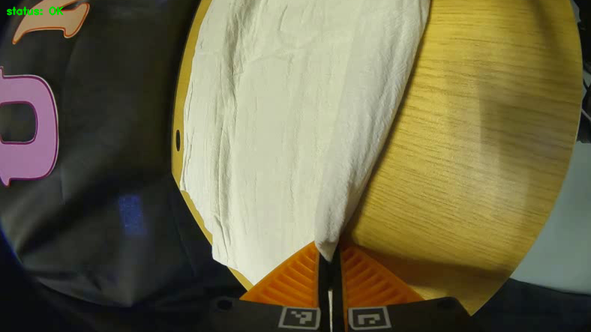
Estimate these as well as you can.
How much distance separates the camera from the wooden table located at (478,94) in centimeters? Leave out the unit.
7
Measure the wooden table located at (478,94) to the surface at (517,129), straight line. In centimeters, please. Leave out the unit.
2
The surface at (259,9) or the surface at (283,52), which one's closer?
surface at (283,52)
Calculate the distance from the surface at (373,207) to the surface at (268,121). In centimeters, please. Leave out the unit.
11
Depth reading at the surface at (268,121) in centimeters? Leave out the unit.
19
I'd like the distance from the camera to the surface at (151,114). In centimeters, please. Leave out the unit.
55
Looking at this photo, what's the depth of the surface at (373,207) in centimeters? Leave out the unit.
12
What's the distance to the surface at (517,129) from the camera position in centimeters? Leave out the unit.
6
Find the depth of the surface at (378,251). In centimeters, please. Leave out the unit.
12
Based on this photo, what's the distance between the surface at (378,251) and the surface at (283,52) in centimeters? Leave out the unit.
17
